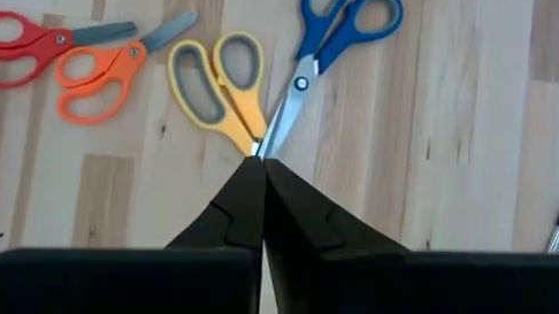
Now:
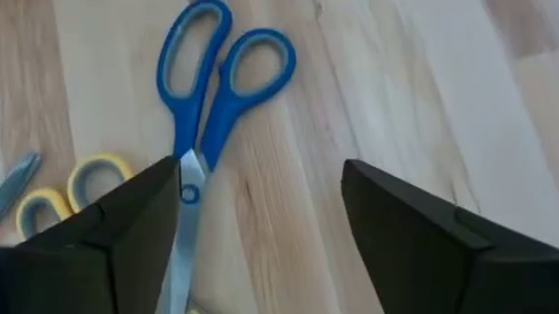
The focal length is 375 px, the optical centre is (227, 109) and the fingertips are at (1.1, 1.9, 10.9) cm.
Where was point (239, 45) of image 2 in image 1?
out of view
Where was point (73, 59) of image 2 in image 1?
out of view
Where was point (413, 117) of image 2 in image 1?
[455, 92]
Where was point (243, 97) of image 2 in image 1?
[358, 32]
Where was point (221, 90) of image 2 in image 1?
[345, 21]
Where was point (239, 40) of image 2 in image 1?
out of view
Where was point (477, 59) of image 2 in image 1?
[510, 70]
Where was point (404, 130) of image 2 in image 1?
[447, 98]
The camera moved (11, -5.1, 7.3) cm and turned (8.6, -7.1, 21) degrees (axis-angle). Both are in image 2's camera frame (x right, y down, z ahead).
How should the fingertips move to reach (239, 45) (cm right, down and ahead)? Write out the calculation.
Match in image 1: out of view, so can't triangulate
Depth ≈ 22.7 cm
Right of the camera = (x − centre x) × depth ÷ focal length = (239 − 227) × 22.7 ÷ 375 = 0.7 cm
Down from the camera = (y − centre y) × depth ÷ focal length = (45 − 109) × 22.7 ÷ 375 = -3.9 cm
Offset = (right, down, depth) − fingertips = (0.7, -3.9, 22.7) − (1.1, 1.9, 10.9) = (-0.4, -5.8, 11.8) cm
Would closing now pinch that exact spot? no
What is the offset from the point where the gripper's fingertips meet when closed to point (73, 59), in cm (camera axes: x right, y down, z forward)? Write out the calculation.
Match in image 1: out of view, so can't triangulate
Depth ≈ 24.2 cm
Right of the camera = (x − centre x) × depth ÷ focal length = (73 − 227) × 24.2 ÷ 375 = -9.9 cm
Down from the camera = (y − centre y) × depth ÷ focal length = (59 − 109) × 24.2 ÷ 375 = -3.2 cm
Offset = (right, down, depth) − fingertips = (-9.9, -3.2, 24.2) − (1.1, 1.9, 10.9) = (-11.0, -5.1, 13.3) cm
Would closing now pinch that exact spot? no
